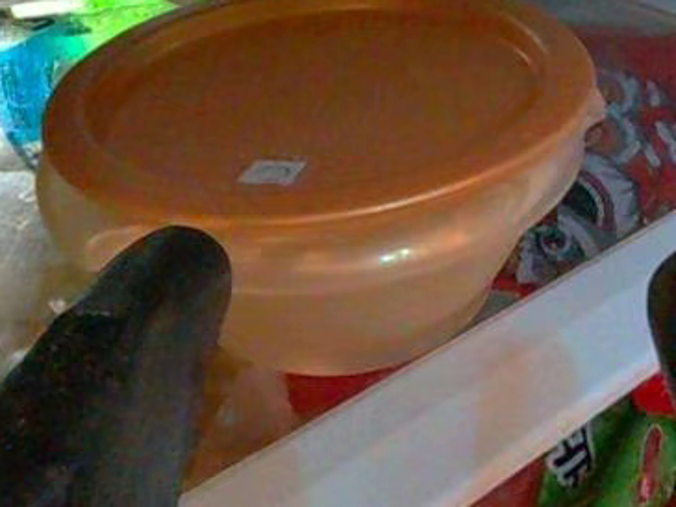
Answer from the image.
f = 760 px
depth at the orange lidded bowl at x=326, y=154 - 173 millimetres
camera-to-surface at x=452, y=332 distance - 188 millimetres
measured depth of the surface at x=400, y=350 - 183 millimetres
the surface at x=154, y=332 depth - 77 millimetres
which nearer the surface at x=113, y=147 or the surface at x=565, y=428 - the surface at x=565, y=428
